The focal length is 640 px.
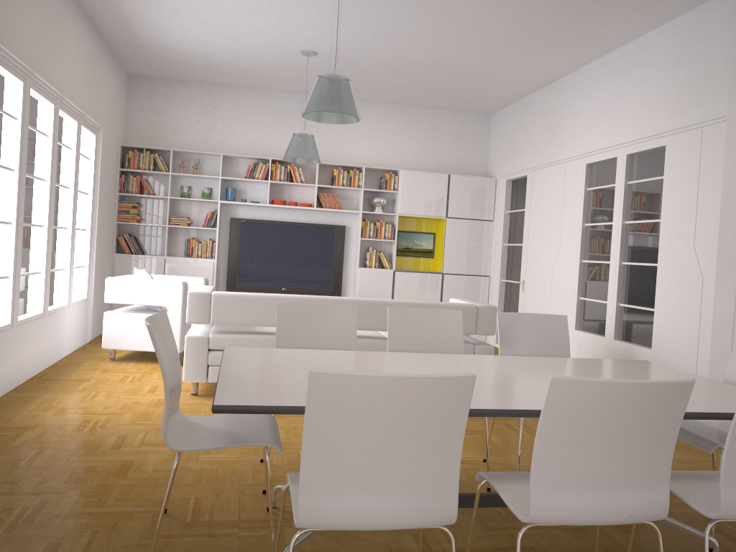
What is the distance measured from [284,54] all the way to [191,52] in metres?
1.14

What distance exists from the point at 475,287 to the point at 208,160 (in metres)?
4.30

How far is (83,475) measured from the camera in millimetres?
3307

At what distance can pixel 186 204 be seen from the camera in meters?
9.00

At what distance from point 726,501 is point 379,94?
7771 millimetres

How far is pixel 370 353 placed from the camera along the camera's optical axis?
333cm

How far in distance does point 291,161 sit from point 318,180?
1.83 m

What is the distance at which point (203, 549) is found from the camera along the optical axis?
102 inches

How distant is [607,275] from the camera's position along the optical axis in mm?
6580

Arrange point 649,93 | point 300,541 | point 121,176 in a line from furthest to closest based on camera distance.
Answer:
point 121,176 > point 649,93 > point 300,541

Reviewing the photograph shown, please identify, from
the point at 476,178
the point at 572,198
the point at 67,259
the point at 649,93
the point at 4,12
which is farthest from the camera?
the point at 476,178

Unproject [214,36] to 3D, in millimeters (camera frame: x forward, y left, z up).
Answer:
(6971, 1679, 2476)

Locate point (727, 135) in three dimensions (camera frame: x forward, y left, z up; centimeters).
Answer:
(475, -268, 95)

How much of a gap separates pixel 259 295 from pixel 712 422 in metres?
3.30

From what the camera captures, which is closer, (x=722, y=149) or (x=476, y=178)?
(x=722, y=149)

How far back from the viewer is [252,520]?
290 centimetres

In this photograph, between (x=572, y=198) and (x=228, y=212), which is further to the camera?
(x=228, y=212)

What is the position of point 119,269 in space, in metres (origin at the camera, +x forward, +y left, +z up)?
(8.57, 3.34, -0.09)

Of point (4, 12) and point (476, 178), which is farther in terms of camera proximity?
point (476, 178)

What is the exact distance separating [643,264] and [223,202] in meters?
5.46

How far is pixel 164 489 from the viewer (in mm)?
3185

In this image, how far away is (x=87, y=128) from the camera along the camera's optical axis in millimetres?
6824

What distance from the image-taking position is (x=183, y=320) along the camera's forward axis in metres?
6.38
